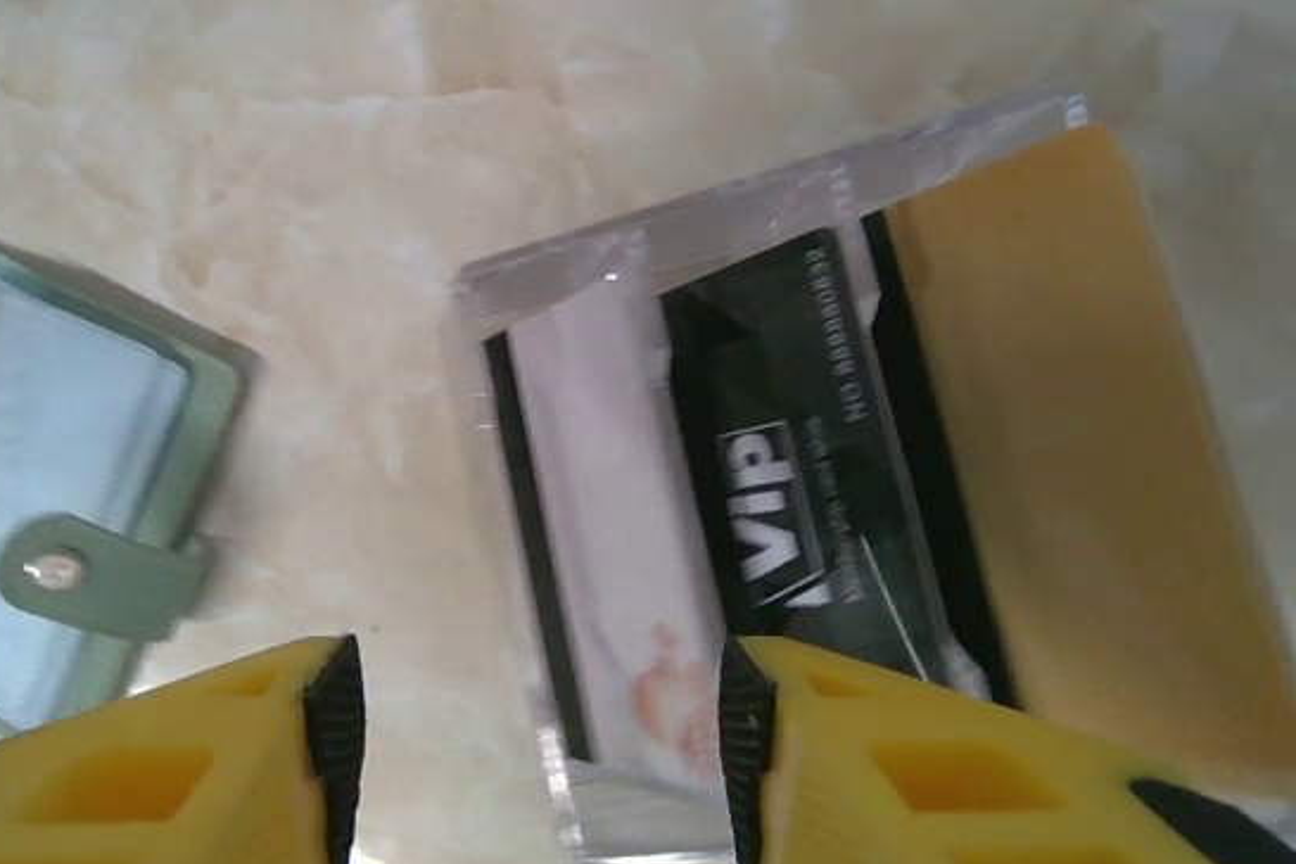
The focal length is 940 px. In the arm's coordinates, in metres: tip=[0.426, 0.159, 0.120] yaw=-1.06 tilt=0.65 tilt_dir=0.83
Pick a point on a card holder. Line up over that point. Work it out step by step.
Card holder: at (200, 397)
Where the gripper would land: (634, 600)
Error right in the image ≈ -0.105 m
Error up in the image ≈ 0.039 m
Image right, in the arm's axes = (cos(yaw), sin(yaw)) = (cos(-1.06), sin(-1.06)) = (0.489, -0.872)
Image up, in the arm's axes = (-sin(yaw), cos(yaw)) = (0.872, 0.489)
Move = error right * image right + error up * image up = -0.105 * (0.489, -0.872) + 0.039 * (0.872, 0.489) = (-0.017, 0.111) m
Goal = tip + move = (0.426, 0.159) + (-0.017, 0.111) = (0.409, 0.270) m
Distance to move = sqrt((-0.017)^2 + 0.111^2) = 0.112 m
Lined up to begin with (within 0.02 m)? 0.112 >= 0.02, so no
